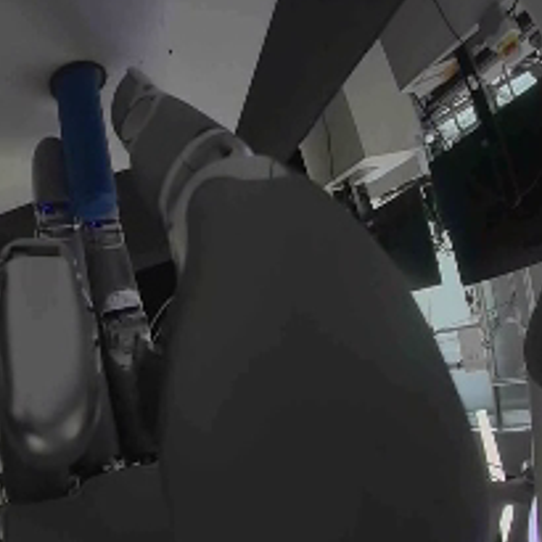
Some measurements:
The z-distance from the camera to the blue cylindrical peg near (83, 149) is 10.7 cm.
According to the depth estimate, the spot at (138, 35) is 10.8 cm from the camera.
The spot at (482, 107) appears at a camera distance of 97.4 cm.
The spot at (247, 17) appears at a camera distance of 13.1 cm.
